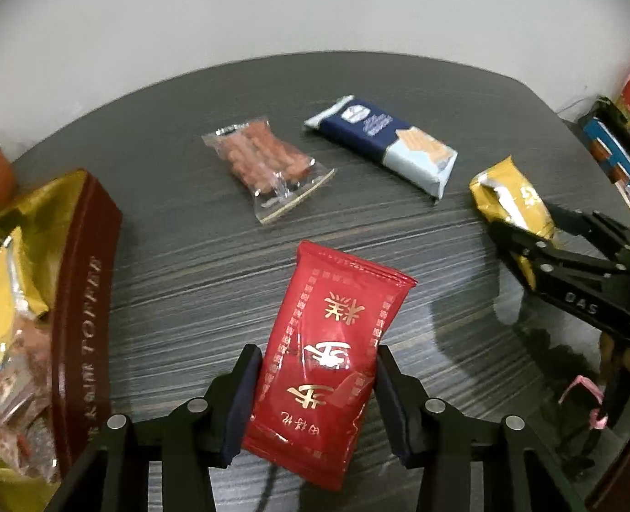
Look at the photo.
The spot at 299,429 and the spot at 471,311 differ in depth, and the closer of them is the spot at 299,429.
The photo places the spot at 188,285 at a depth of 152 millimeters.
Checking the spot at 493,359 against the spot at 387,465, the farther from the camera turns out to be the spot at 493,359.
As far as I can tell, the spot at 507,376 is 131 millimeters from the camera.
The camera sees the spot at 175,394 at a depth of 122 millimeters.
